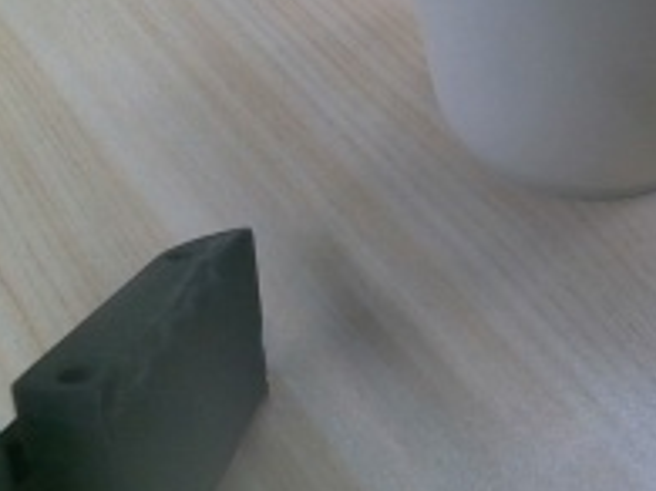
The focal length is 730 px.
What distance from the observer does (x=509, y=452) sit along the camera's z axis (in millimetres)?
99

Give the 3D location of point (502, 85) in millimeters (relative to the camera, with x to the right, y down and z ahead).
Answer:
(21, -20, 87)

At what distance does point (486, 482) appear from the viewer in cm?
9.7

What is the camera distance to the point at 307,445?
0.343ft

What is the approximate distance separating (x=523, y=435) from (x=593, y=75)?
1.96 inches

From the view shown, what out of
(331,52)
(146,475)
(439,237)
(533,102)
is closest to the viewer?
(146,475)

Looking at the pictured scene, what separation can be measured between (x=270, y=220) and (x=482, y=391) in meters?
0.04

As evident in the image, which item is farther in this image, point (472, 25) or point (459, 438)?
point (459, 438)

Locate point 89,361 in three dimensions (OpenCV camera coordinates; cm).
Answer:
(-2.0, 1.0, 6.8)

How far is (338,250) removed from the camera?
0.387 feet

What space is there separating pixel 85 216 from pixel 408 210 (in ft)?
0.17

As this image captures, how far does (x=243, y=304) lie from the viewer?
90mm

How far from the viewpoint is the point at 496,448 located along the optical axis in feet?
0.33

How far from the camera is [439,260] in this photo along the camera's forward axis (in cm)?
11.4

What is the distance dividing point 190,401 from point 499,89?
0.05 meters

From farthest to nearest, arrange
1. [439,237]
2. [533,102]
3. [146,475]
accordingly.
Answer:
1. [439,237]
2. [533,102]
3. [146,475]

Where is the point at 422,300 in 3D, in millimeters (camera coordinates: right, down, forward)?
(15, 8, 111)

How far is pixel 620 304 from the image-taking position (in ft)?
0.34

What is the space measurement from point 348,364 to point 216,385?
3.0cm

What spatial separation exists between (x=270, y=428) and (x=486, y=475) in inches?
1.21

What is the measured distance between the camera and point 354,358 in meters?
0.11

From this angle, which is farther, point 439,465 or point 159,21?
point 159,21

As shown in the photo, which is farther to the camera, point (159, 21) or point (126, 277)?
point (159, 21)
